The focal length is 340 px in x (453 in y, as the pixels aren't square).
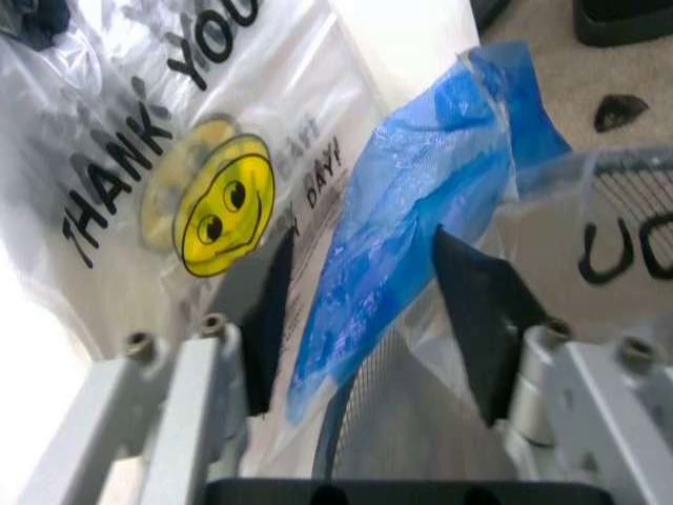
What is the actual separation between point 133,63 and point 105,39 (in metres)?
0.019

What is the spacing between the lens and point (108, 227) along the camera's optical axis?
263 mm

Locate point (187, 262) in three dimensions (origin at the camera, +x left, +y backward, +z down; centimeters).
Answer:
(13.2, -30.7, 0.5)

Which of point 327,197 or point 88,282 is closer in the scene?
point 88,282

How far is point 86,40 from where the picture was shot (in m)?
0.235

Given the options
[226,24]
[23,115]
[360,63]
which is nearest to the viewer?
[23,115]

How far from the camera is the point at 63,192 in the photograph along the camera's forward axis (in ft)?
0.771

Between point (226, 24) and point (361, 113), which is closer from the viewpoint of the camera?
point (226, 24)

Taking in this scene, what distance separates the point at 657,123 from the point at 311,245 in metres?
0.545

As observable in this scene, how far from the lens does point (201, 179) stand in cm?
29.3

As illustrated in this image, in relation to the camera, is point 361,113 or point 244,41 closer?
point 244,41

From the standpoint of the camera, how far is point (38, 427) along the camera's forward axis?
265 millimetres

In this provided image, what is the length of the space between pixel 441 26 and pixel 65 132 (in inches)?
19.86

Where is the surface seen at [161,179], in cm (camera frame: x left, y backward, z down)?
(14.2, -27.9, -4.7)

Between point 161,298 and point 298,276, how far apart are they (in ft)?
0.435

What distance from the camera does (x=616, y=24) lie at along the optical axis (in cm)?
59.3

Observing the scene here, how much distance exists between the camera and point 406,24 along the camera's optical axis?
0.479 m

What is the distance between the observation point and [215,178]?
29.8cm

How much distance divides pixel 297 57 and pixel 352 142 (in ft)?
0.281

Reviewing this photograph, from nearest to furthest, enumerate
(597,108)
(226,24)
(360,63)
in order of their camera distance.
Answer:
(226,24) → (360,63) → (597,108)

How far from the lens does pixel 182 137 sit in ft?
0.913

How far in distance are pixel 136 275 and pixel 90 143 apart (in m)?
0.082

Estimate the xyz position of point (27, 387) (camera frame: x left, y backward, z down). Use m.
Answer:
(0.233, -0.257, 0.075)
